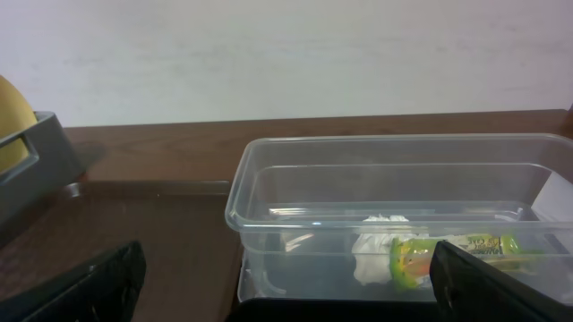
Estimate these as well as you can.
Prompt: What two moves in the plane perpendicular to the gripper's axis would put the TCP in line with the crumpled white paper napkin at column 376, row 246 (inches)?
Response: right 3.2; down 4.1

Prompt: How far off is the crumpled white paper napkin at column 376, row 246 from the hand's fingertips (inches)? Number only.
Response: 7.2

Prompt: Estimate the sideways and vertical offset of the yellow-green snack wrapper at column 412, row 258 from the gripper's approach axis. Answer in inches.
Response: right 4.4; down 4.4

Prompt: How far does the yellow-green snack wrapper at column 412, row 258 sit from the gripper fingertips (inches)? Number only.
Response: 7.9

